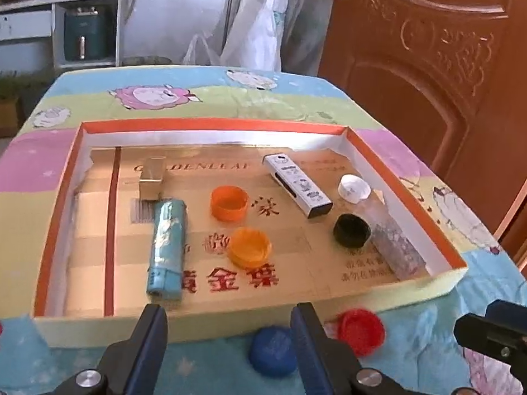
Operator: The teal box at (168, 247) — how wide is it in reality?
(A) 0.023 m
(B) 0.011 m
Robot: A
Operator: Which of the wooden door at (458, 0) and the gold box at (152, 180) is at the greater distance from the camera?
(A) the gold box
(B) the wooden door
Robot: B
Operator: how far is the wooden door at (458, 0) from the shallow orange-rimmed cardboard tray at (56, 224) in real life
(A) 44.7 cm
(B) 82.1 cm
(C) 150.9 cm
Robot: B
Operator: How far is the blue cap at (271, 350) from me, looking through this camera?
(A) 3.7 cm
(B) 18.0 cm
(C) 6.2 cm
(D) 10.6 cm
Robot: B
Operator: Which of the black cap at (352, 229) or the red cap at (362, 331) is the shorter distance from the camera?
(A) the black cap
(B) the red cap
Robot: B
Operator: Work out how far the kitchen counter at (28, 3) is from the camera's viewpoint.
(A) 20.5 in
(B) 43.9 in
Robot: B
